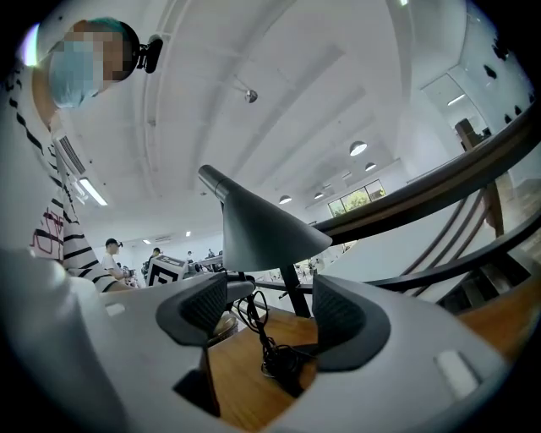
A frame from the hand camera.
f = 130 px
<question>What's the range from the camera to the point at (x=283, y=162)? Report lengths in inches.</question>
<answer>That's 204.0 inches.</answer>
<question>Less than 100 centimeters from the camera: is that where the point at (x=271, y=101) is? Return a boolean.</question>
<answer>False</answer>
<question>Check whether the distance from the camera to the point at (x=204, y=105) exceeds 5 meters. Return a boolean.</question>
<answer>False</answer>
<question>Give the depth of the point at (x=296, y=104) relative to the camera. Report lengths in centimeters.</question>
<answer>Maybe 287.9 centimeters.</answer>
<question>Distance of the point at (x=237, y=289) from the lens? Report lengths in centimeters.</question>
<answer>Roughly 20.3 centimeters.</answer>
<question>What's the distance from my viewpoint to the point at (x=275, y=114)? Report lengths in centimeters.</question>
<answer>It's about 309.2 centimeters away.</answer>
